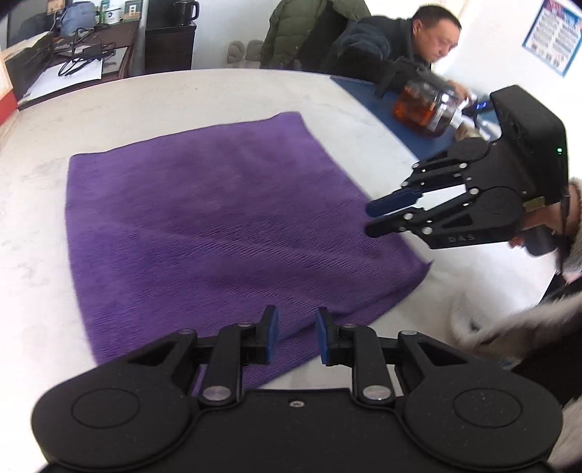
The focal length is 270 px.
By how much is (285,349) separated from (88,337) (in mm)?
153

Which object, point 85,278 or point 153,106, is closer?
point 85,278

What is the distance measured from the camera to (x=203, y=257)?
21.6cm

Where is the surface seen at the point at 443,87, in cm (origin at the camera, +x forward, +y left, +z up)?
(41.7, -29.7, 32.8)

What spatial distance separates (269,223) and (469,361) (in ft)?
0.70

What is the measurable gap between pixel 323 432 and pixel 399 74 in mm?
632

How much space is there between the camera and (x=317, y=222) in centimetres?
27.2

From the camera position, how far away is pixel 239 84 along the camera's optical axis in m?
0.44

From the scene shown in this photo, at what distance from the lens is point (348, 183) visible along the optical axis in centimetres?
32.4

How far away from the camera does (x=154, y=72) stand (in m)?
1.20

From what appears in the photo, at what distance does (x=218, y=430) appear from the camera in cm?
4.7

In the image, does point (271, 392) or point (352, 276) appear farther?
point (352, 276)

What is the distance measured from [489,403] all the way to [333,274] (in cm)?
19.7

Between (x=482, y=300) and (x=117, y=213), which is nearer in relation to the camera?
(x=117, y=213)

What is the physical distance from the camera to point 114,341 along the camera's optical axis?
0.16m

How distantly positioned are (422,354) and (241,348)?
0.196 ft

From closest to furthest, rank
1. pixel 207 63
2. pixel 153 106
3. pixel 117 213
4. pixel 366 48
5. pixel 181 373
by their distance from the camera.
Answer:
pixel 181 373 → pixel 117 213 → pixel 153 106 → pixel 366 48 → pixel 207 63

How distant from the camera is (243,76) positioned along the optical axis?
0.47 m

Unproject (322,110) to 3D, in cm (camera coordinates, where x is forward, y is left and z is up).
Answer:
(44.3, -4.7, 25.1)

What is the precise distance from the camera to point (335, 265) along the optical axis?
248 mm

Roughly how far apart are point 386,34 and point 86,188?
3.236 ft

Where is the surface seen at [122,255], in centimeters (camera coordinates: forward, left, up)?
(19.4, 14.7, -0.5)

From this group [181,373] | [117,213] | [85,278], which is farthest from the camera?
[117,213]
